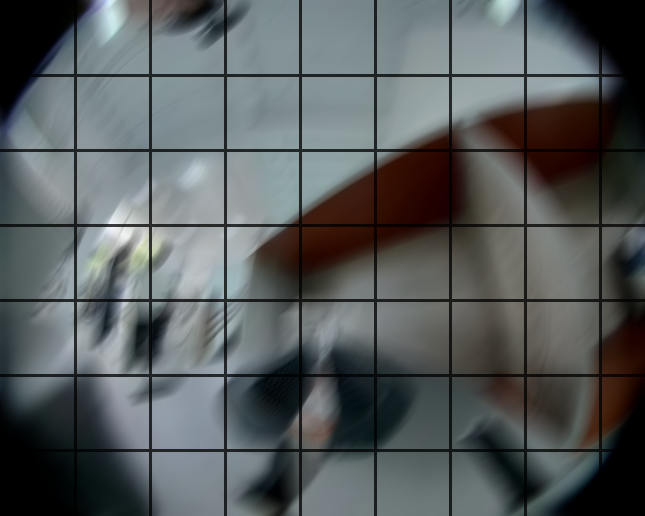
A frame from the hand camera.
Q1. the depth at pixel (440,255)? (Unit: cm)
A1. 16.7 cm

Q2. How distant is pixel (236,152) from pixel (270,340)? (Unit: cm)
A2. 175.5 cm

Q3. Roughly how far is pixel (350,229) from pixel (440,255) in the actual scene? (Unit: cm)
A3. 12.4 cm

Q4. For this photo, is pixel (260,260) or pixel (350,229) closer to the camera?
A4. pixel (350,229)

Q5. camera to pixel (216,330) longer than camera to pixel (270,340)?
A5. yes

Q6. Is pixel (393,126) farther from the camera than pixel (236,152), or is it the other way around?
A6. pixel (236,152)

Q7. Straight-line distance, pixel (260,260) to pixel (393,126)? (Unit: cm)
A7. 160.1 cm

